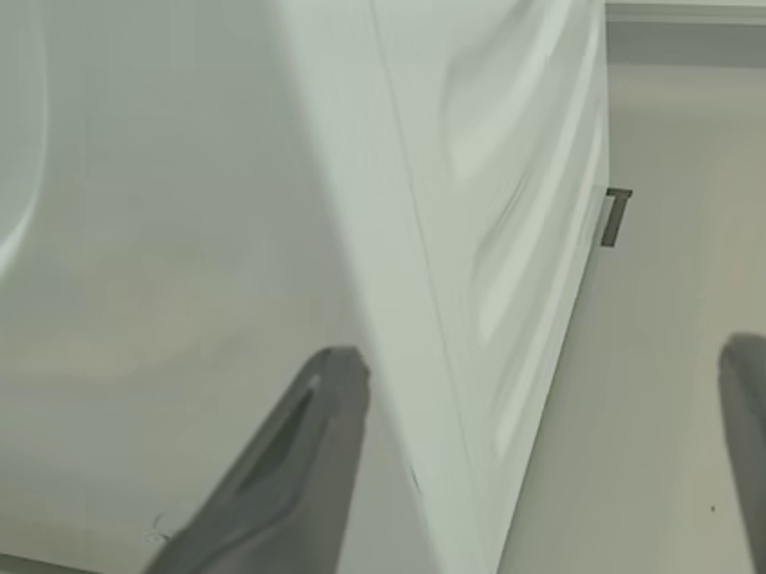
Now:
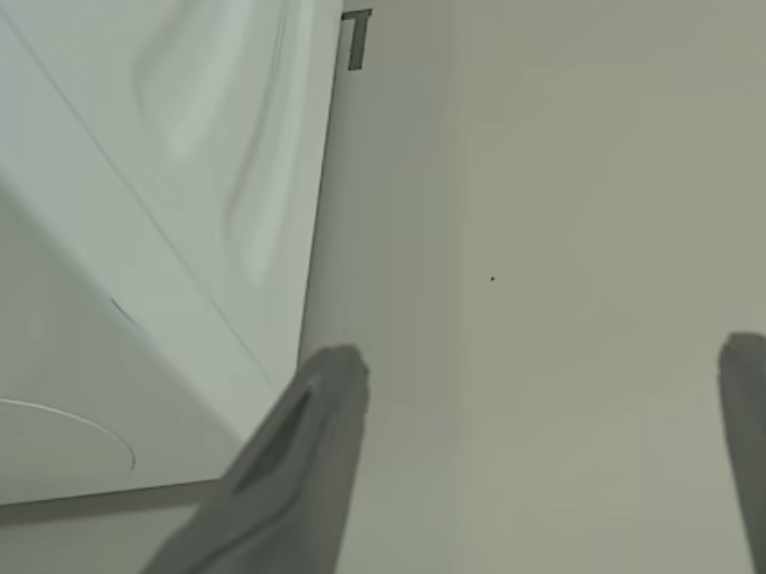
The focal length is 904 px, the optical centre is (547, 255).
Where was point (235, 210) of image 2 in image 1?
[505, 380]
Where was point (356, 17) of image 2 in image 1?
[618, 195]
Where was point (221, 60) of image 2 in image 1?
[528, 238]
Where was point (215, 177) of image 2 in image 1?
[500, 349]
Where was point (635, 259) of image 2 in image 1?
out of view
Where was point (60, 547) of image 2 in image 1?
out of view
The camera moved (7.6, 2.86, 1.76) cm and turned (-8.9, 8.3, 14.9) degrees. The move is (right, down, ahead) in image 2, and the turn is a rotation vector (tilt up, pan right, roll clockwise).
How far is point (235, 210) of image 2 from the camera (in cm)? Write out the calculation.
Same point in image 1: (505, 380)
Lens distortion: small
Corrected for the turn = (505, 380) rotated by (8.9, -8.3, -14.9) degrees = (390, 265)
Disparity in x = 390 - 235 = 155 px
Pixels from centre = 390 - 547 = -157 px
Depth = (focal length * move right - pixels from centre * move ahead) / disparity = (904 * 7.6 - (-157) * 1.76) / 155 = (6870.4 - (-276.32)) / 155 = 7146.72 / 155 = 46.1 cm
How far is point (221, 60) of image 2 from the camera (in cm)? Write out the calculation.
Same point in image 1: (528, 238)
Lens distortion: small
Corrected for the turn = (528, 238) rotated by (8.9, -8.3, -14.9) degrees = (373, 119)
Disparity in x = 373 - 221 = 152 px
Pixels from centre = 373 - 547 = -174 px
Depth = (focal length * move right - pixels from centre * move ahead) / disparity = (904 * 7.6 - (-174) * 1.76) / 152 = (6870.4 - (-306.24)) / 152 = 7176.64 / 152 = 47.2 cm
